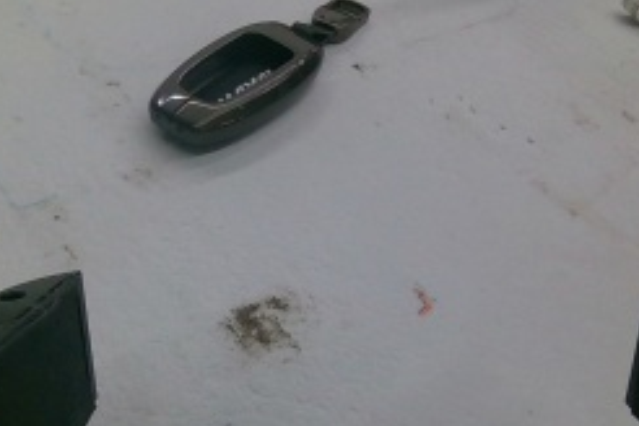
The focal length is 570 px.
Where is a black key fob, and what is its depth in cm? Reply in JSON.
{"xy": [237, 84], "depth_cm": 22.3}
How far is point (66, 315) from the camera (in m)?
0.09
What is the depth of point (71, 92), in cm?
22.4
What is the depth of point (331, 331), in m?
0.18
